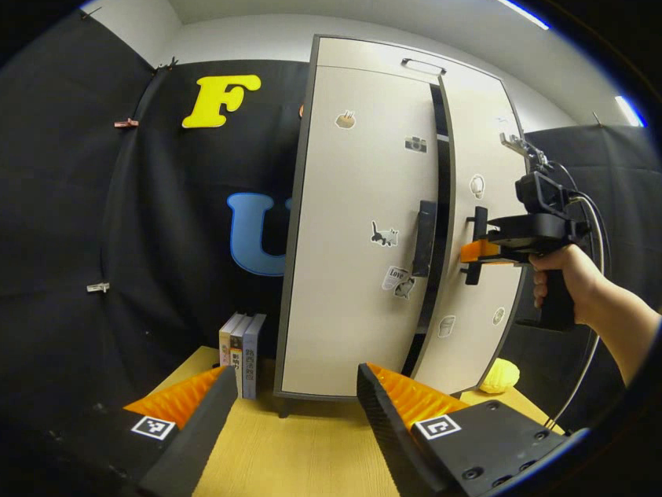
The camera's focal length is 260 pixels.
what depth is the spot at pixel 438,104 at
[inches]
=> About 17.1 inches.
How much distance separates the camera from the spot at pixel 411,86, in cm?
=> About 42.6 centimetres.
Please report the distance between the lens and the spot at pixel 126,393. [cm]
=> About 65.2 centimetres.
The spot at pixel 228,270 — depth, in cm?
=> About 82.2 centimetres.
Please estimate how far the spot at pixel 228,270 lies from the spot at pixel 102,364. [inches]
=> About 28.5 inches.
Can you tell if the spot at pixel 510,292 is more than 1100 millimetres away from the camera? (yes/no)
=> No.
